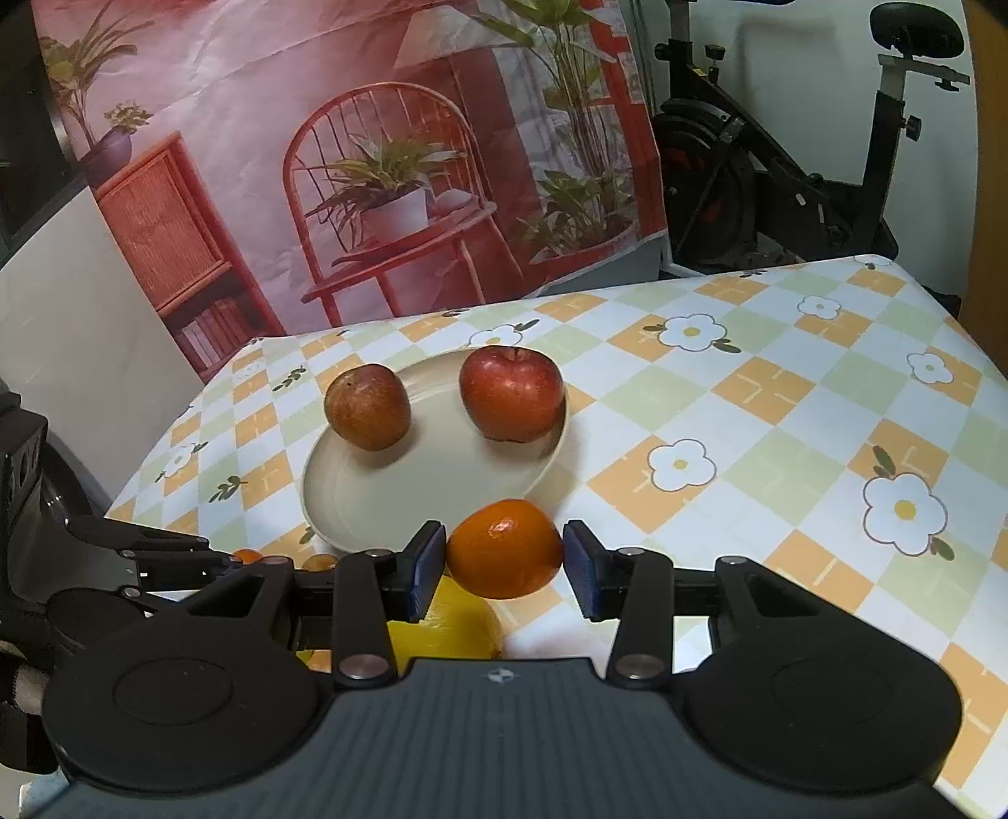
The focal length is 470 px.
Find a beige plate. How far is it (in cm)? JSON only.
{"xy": [362, 499], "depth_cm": 31.6}
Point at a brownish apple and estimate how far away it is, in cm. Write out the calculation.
Location: (365, 402)
Endpoints: (349, 370), (387, 446)
Apparent size = sqrt((387 - 349)**2 + (446 - 370)**2) = 85 px
Physical size ~ 6.3 cm
Distance = focal length * physical size / apparent size = 470 * 6.3 / 85 = 34.8 cm
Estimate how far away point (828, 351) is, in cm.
28.7
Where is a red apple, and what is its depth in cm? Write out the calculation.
Location: (512, 388)
Endpoints: (460, 389), (563, 398)
Apparent size = sqrt((563 - 460)**2 + (398 - 389)**2) = 103 px
Physical size ~ 6.5 cm
Distance = focal length * physical size / apparent size = 470 * 6.5 / 103 = 29.7 cm
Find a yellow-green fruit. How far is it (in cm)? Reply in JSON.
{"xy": [460, 627], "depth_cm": 17.8}
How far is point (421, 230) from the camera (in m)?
0.920
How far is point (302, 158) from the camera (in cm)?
73.5
